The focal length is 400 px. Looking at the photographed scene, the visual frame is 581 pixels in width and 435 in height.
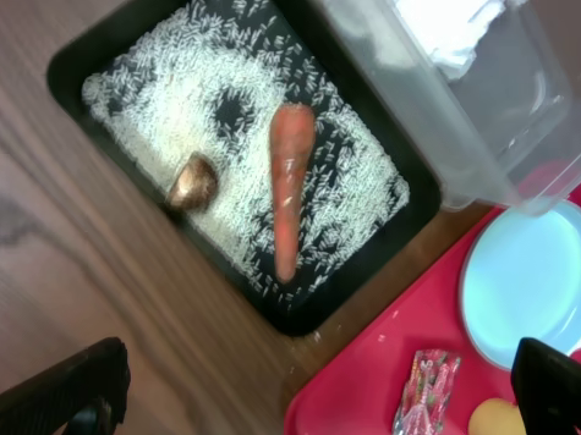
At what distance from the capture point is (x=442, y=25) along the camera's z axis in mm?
326

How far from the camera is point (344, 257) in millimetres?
363

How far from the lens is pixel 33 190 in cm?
31.1

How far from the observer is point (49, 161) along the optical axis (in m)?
0.310

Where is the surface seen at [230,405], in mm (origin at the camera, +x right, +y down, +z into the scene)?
(-53, 168, 360)

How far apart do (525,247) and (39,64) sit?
465 millimetres

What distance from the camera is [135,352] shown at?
0.338 meters

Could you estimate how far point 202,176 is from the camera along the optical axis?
0.298 metres

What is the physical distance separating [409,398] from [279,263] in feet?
0.655

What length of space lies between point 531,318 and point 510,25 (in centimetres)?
30.7

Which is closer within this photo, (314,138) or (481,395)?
(314,138)

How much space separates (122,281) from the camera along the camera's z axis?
1.083 feet

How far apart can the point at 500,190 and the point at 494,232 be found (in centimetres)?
12.9

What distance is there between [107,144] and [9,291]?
0.438ft

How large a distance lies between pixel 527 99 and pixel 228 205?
31.5 centimetres

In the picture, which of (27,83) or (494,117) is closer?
(27,83)

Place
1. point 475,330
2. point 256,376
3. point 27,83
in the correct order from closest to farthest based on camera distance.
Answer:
point 27,83 → point 256,376 → point 475,330

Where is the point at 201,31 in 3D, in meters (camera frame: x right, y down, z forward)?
(-0.069, -0.146, 0.317)

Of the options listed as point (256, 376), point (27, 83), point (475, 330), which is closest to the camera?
point (27, 83)

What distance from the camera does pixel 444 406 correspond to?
1.307ft

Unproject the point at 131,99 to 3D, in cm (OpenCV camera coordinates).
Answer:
(-12.0, -9.0, 31.3)

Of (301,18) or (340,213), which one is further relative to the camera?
(340,213)

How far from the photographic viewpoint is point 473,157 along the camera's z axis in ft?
0.918
